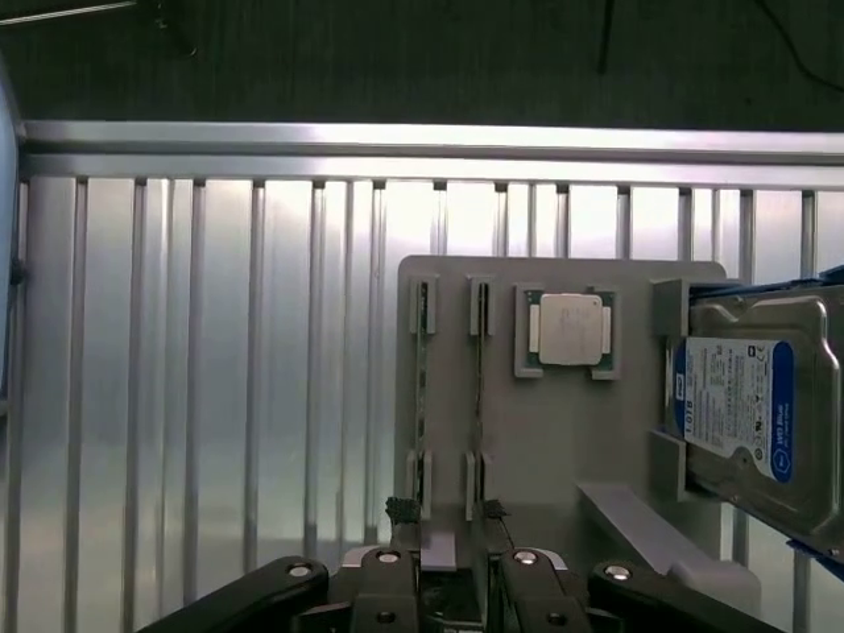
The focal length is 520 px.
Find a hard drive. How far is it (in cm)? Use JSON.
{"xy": [754, 408], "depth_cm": 23.2}
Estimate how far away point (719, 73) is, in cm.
119.8
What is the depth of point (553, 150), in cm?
33.9
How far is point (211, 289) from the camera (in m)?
0.340
